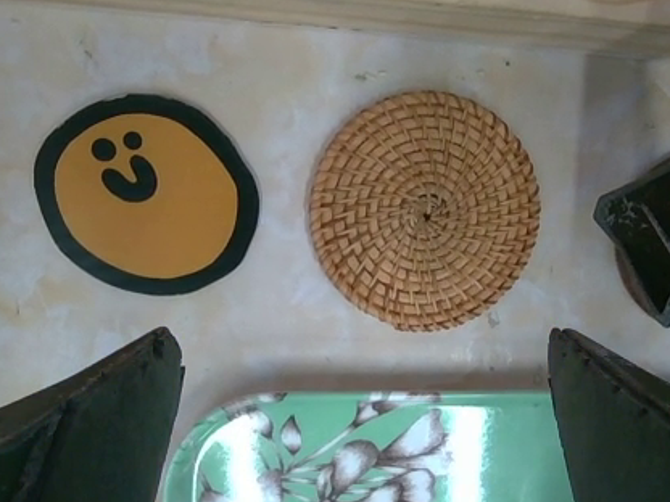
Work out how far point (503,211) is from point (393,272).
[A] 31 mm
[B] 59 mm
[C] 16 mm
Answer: [B]
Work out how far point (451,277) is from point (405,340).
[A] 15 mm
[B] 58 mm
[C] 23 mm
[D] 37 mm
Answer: [D]
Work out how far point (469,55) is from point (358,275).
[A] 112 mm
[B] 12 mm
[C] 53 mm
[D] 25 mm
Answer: [A]
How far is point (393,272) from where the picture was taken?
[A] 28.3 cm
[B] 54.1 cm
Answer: [A]
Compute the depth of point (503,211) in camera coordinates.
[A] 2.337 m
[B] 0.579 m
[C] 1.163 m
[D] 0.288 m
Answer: [D]
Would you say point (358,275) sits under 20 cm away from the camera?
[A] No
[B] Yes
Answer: [A]
